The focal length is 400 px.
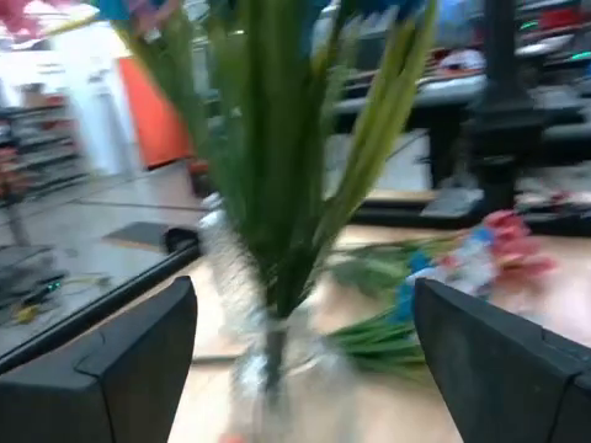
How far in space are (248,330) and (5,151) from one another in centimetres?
326.3

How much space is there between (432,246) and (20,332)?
7.825 ft

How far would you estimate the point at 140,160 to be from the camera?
555.5 centimetres

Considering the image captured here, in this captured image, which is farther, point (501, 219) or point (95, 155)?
point (95, 155)

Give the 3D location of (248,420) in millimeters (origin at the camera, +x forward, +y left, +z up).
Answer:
(175, 21, -89)

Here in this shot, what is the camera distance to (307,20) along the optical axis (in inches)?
4.90

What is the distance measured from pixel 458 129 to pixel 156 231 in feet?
9.934

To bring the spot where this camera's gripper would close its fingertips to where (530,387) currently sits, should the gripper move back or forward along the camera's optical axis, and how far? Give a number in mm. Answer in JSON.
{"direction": "back", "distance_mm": 43}

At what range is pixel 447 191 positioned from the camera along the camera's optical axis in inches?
24.73

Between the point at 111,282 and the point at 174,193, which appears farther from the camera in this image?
the point at 174,193

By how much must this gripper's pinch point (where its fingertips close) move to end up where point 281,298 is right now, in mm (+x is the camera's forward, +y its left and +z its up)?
(52, 9, -11)

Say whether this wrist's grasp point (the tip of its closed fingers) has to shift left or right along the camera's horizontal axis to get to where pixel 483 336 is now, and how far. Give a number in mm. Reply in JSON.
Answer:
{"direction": "right", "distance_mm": 33}

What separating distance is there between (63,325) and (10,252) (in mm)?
3299

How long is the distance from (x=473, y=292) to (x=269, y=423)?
0.655 ft

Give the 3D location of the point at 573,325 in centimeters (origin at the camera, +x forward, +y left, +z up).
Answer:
(33.3, -22.4, -8.4)

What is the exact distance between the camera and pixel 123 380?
62 mm

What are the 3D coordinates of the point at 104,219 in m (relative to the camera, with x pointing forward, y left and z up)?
(3.883, 1.927, 0.018)

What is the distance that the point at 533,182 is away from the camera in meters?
0.521

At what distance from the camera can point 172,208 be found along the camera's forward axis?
3950mm

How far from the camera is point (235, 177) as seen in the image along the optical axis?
14.3 cm

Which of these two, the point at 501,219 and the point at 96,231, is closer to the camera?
the point at 501,219

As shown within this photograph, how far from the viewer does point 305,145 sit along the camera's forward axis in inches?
5.46

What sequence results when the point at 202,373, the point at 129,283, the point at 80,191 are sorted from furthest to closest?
the point at 80,191 → the point at 129,283 → the point at 202,373

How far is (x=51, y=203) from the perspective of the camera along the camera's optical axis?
4.563 m

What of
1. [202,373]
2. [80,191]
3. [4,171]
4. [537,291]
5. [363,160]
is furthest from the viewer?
[80,191]

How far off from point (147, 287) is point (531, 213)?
1.605ft

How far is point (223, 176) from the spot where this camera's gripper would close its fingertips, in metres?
0.058
